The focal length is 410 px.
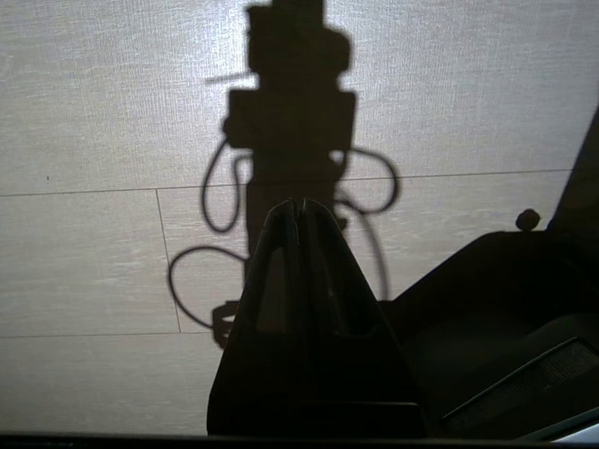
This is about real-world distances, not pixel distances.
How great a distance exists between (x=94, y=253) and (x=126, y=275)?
0.150 ft

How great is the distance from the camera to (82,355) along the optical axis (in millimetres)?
513

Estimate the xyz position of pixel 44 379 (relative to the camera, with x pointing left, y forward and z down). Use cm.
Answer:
(35.5, 52.7, 21.7)

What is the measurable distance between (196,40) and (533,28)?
31.5 cm

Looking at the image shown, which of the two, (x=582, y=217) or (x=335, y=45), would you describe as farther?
(x=582, y=217)

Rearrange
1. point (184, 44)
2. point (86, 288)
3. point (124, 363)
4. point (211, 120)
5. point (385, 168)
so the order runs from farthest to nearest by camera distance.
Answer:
1. point (124, 363)
2. point (86, 288)
3. point (385, 168)
4. point (211, 120)
5. point (184, 44)

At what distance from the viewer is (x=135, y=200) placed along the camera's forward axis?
0.43 metres

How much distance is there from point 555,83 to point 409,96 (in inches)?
5.62

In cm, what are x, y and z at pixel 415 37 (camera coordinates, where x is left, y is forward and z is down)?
(-10.8, 39.3, -17.6)

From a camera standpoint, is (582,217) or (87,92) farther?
(582,217)

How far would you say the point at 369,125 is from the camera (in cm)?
42.2

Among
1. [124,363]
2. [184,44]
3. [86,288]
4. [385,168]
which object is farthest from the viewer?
[124,363]

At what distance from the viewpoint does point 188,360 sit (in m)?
0.53

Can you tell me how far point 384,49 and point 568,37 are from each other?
0.564ft

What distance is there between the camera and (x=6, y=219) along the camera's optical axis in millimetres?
433

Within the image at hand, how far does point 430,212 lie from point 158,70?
1.061 ft

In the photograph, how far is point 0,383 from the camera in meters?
0.53

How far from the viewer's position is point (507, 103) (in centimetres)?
42.4

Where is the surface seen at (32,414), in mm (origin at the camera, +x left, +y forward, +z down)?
(392, 552, 280)

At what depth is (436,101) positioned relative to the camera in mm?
418

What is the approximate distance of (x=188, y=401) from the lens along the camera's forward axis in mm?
553

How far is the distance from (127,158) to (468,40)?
1.172 feet
